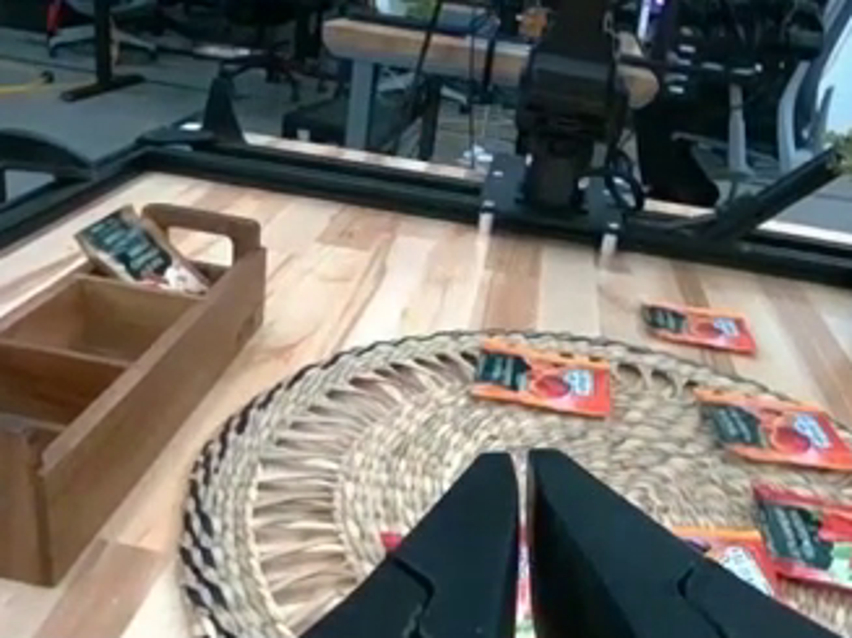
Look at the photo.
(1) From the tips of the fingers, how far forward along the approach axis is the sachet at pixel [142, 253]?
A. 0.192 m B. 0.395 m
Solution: B
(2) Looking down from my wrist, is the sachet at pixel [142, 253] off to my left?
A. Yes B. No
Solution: A
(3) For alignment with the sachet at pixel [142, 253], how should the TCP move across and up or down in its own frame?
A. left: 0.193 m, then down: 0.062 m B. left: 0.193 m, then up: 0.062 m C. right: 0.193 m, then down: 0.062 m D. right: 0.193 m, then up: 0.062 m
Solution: A
